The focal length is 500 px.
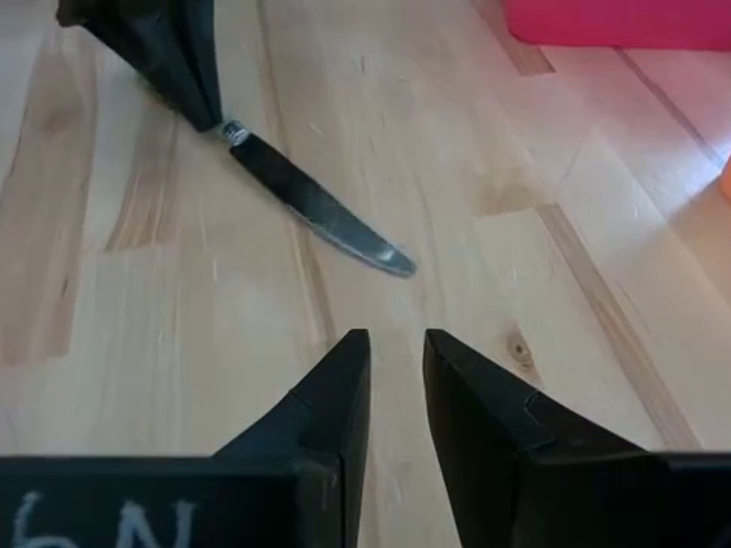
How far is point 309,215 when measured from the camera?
227 mm

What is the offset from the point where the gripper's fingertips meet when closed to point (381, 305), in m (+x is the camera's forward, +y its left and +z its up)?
(0.094, 0.002, 0.005)

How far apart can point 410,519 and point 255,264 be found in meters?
0.118

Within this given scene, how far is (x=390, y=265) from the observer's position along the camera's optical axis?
0.214m

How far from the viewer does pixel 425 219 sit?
22.9cm

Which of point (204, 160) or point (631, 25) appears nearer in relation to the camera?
point (204, 160)

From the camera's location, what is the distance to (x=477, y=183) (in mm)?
242

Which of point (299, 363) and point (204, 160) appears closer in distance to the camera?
point (299, 363)

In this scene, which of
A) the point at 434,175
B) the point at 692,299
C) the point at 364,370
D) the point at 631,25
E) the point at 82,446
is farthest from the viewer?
the point at 631,25

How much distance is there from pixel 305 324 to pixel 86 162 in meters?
0.152

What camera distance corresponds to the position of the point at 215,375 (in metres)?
0.186

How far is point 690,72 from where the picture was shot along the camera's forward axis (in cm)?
29.1

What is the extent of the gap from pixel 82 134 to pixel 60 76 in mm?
61

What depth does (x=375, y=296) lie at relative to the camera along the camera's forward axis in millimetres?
206

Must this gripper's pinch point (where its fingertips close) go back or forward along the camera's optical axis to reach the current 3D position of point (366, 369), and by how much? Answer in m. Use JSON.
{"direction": "back", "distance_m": 0.023}

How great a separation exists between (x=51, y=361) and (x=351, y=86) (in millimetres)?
207

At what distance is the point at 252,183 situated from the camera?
0.795 feet

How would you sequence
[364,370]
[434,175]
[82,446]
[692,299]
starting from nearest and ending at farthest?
1. [364,370]
2. [82,446]
3. [692,299]
4. [434,175]

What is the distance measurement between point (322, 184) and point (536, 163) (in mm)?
108

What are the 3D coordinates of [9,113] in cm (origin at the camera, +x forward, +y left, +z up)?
(27.3, 20.1, 9.1)

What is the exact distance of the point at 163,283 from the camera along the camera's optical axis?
0.687 ft

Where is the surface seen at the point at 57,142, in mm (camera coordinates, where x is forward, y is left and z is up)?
(259, 165, 71)

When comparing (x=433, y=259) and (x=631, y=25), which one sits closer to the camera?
(x=433, y=259)

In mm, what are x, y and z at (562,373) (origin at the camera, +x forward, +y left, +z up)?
(187, -74, -38)

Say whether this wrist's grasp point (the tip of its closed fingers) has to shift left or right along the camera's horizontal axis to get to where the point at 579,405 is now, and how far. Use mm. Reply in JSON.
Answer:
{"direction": "right", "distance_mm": 69}

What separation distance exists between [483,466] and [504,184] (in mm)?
189

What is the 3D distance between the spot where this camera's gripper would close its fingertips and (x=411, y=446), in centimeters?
7.6
